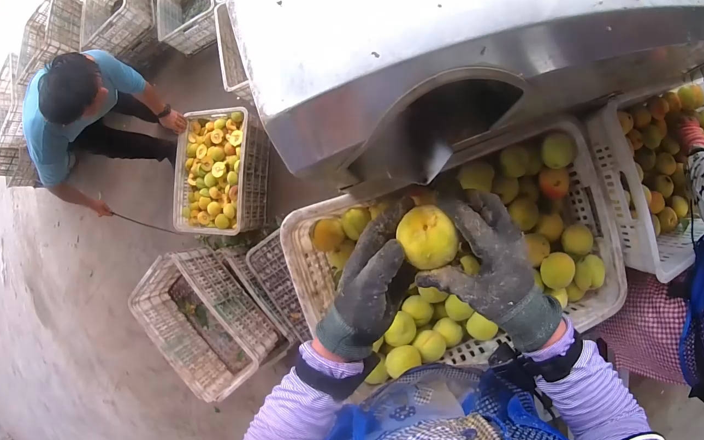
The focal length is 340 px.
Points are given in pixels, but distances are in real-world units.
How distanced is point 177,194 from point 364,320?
1369mm

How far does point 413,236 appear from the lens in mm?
288

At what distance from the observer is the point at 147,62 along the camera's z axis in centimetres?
164.6

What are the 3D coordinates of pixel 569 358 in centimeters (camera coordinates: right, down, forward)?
(21.7, 14.0, 26.4)

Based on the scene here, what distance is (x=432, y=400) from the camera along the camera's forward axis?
350 mm

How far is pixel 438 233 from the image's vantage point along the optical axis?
28.3 centimetres

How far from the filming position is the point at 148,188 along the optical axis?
5.341 ft

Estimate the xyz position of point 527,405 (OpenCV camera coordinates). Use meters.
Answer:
(0.256, 0.276, 0.388)

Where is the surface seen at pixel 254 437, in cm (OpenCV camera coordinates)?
(-11.6, 24.5, 31.1)

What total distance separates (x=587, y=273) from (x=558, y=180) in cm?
17.4

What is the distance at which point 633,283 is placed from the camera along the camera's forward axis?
0.553 meters

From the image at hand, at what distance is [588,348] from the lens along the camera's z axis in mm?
270

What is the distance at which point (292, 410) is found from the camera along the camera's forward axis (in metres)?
0.313

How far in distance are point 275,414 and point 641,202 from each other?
0.645 metres

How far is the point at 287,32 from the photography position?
0.639 ft

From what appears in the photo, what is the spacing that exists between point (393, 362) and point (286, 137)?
1.429 ft
